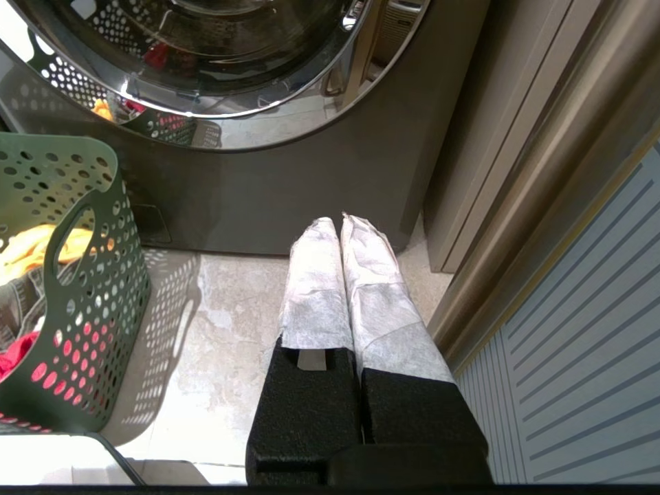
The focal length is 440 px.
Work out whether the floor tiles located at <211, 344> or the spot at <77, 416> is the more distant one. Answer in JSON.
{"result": "floor tiles located at <211, 344>"}
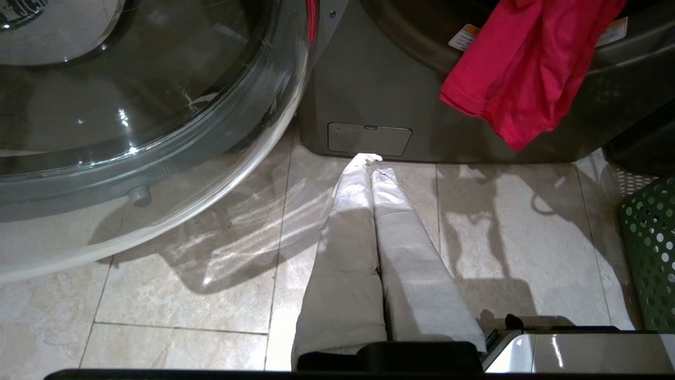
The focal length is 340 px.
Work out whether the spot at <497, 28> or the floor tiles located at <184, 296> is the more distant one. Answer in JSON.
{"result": "floor tiles located at <184, 296>"}
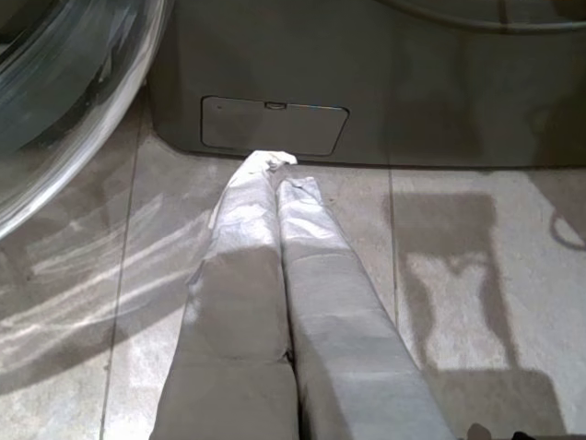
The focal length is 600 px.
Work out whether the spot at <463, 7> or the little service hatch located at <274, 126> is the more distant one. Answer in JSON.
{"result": "little service hatch located at <274, 126>"}
